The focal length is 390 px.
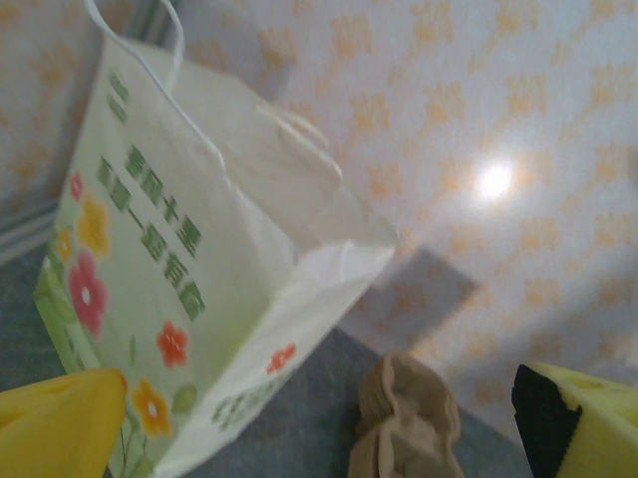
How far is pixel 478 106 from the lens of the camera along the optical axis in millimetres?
488

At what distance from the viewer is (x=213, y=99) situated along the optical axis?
253mm

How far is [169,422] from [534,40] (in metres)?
0.532

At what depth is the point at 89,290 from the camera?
29.5cm

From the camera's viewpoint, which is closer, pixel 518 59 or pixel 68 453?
pixel 68 453

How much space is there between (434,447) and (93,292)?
35.5 cm

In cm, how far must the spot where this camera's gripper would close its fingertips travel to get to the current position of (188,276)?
14.6

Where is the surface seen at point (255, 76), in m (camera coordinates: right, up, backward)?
(-0.077, 0.217, -0.517)

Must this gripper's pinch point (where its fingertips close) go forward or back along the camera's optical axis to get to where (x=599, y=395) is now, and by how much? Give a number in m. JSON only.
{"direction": "back", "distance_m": 0.022}

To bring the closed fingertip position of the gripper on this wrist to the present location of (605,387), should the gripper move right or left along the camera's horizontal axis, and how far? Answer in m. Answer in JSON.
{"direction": "right", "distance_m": 0.055}

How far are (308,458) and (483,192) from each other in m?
0.396

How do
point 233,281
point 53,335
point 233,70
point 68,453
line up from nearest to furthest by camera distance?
point 68,453 → point 233,281 → point 53,335 → point 233,70

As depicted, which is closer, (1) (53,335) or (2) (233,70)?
(1) (53,335)

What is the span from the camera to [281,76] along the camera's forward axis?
0.512 metres

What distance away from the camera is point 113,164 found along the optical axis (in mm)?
257

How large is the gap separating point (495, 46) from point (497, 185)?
0.172 metres

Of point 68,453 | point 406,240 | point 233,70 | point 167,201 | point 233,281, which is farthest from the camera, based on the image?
point 406,240

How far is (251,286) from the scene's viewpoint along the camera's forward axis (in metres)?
0.191

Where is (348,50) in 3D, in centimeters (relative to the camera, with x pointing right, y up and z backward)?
(4.3, 23.7, -48.8)

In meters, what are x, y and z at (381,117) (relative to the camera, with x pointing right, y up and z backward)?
(0.088, 0.161, -0.513)

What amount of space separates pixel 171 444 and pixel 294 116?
1.360ft

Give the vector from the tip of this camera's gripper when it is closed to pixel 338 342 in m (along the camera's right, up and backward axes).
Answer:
(0.035, -0.119, -0.495)

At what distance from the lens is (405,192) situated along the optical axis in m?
0.546

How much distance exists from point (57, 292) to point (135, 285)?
132 millimetres

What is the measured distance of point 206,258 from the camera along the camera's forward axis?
0.208 m

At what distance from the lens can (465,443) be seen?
22.49 inches

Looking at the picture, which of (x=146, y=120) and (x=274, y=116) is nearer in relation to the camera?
(x=146, y=120)
